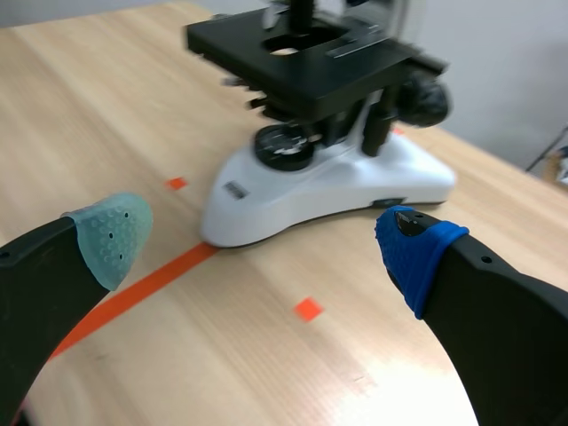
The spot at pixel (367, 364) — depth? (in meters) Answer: 0.286 meters
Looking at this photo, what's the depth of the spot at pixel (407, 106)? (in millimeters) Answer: 325 millimeters
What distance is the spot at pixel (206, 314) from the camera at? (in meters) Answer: 0.302 meters
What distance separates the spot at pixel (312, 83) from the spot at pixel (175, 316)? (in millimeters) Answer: 219 millimeters
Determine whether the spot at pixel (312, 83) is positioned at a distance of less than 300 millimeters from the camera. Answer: Yep
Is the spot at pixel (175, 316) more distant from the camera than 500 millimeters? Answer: Nope
